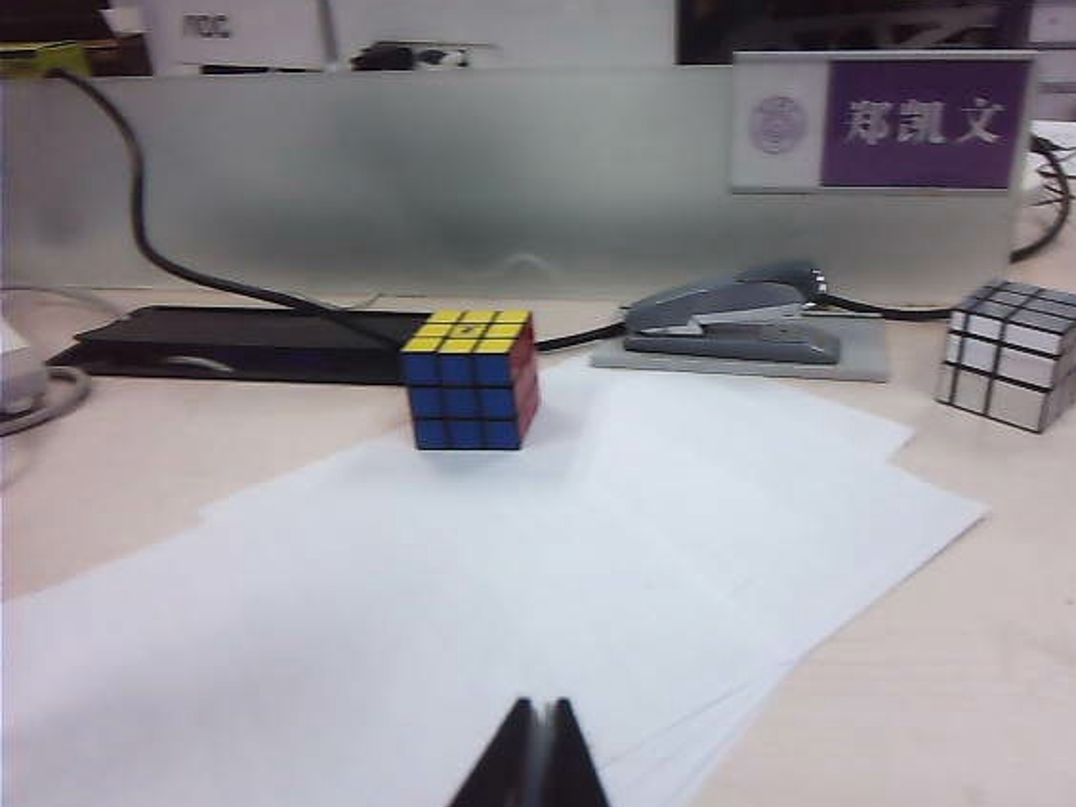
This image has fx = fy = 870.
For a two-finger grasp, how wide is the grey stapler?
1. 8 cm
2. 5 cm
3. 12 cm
2.
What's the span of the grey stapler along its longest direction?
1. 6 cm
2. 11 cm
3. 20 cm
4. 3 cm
2.
